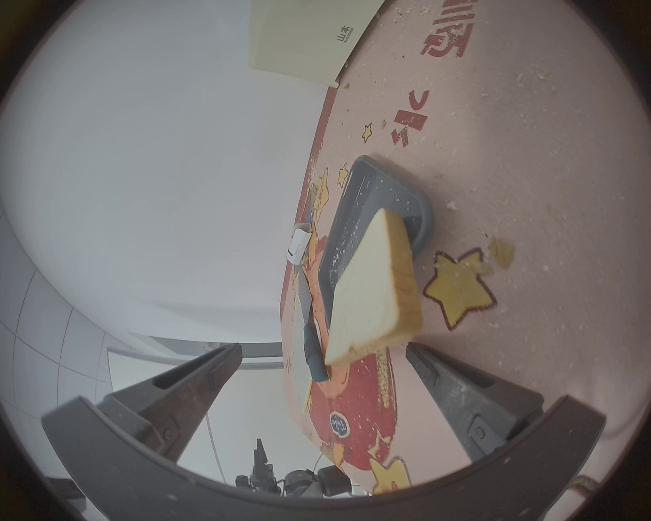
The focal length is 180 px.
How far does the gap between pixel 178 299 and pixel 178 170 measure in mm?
771

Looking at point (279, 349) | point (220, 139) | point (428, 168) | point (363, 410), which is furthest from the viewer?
point (279, 349)

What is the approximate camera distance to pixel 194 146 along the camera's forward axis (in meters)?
0.321

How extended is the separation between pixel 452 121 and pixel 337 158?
0.175 meters

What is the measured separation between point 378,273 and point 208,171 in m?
0.505

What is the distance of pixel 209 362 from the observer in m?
0.067

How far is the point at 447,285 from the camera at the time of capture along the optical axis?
75 millimetres

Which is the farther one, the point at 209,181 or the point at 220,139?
the point at 209,181

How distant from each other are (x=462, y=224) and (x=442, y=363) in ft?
0.213

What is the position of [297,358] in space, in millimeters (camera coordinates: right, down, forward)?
(-72, 253, 416)

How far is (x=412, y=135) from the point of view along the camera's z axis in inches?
3.65

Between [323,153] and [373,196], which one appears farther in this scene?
[323,153]

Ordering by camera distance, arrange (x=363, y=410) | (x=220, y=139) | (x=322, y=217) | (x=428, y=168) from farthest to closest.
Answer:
1. (x=220, y=139)
2. (x=322, y=217)
3. (x=363, y=410)
4. (x=428, y=168)

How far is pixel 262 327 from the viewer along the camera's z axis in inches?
47.82

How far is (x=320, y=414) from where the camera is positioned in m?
0.240

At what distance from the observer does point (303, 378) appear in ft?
1.162

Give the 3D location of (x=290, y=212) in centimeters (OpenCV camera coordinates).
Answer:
(-11.0, -14.7, 53.1)

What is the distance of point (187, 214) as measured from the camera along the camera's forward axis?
0.457 metres

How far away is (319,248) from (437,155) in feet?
0.707

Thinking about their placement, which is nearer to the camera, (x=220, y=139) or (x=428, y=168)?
(x=428, y=168)

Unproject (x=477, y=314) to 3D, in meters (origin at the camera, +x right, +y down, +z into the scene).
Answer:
(0.064, 0.023, 0.058)

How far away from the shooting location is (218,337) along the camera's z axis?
4.232 feet

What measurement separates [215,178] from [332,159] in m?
0.349
